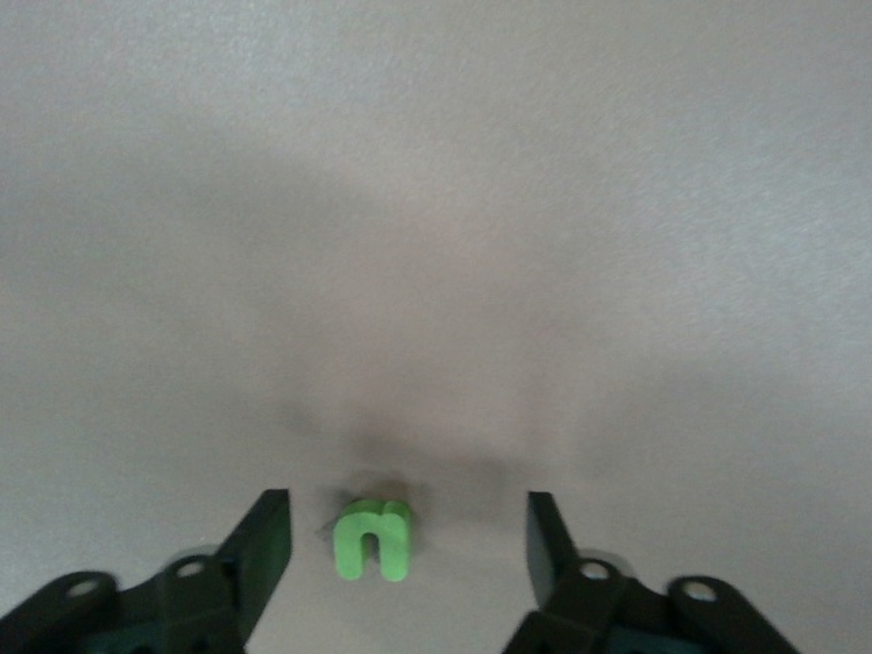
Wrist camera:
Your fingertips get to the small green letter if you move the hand 6 mm to the left, 6 mm up and 4 mm back.
